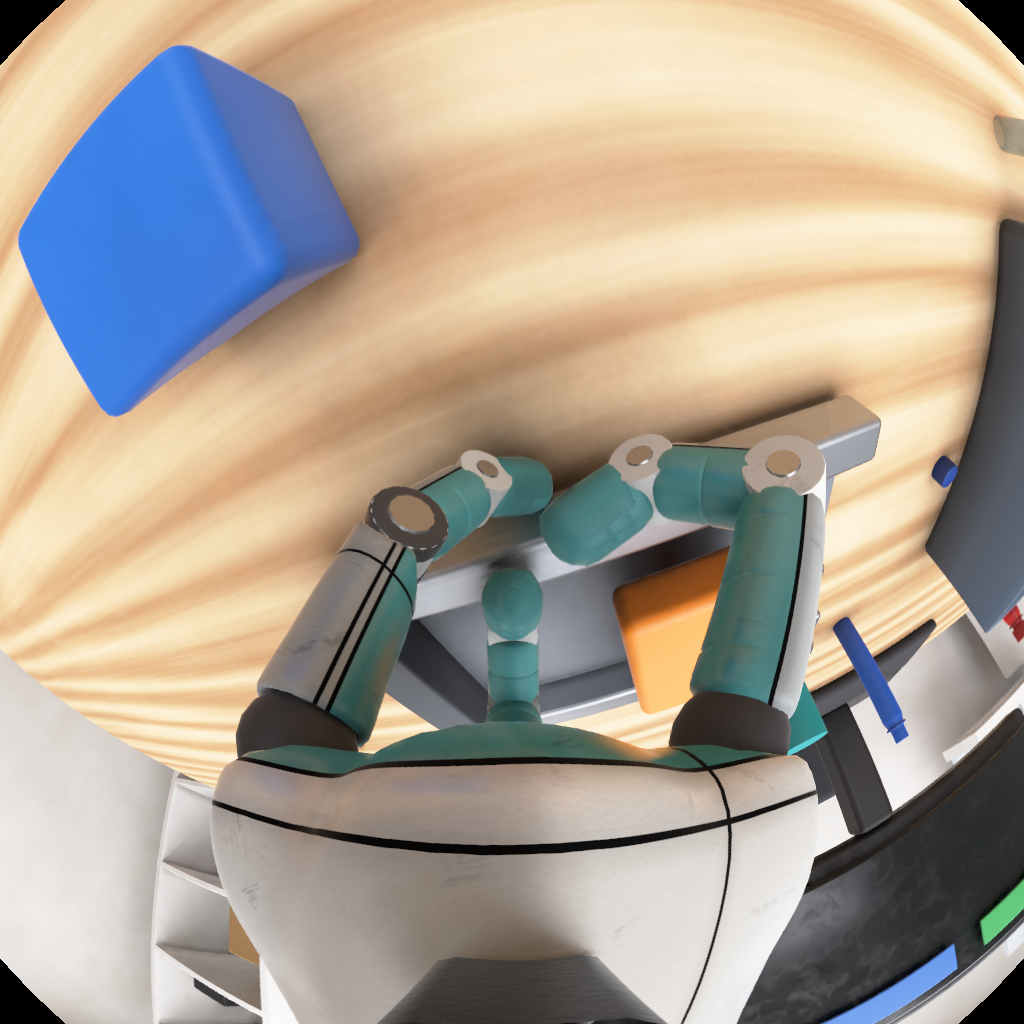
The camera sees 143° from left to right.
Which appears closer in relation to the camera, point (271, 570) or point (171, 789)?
point (271, 570)

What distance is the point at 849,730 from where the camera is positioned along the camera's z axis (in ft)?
1.27

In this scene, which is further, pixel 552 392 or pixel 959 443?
pixel 959 443

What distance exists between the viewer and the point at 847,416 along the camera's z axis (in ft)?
0.36

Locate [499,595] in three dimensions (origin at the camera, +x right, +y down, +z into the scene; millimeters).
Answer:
(-3, 23, 111)

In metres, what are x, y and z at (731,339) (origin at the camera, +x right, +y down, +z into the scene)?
(0.071, -0.056, 0.111)

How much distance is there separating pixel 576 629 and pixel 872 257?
0.21 meters

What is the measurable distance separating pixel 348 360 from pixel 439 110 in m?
0.07

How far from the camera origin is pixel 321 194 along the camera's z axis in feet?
0.21

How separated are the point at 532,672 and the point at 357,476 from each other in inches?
3.50

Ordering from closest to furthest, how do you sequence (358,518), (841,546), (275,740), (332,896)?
1. (332,896)
2. (275,740)
3. (358,518)
4. (841,546)

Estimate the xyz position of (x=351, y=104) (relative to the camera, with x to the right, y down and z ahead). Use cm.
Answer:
(-4.0, -10.2, 6.0)

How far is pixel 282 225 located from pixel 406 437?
0.270ft

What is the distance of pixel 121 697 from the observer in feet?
0.85

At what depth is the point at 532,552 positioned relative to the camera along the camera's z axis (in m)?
0.12

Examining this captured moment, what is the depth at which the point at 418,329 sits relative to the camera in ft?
0.34

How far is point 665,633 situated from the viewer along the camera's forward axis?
0.12 m

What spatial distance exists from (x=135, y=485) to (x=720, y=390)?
0.23m

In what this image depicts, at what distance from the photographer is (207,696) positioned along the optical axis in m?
0.24

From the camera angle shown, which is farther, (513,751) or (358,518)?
(358,518)

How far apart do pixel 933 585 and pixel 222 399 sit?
23.14 inches

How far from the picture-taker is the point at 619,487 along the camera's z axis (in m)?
0.09

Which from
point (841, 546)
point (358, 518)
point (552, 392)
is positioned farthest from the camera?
point (841, 546)
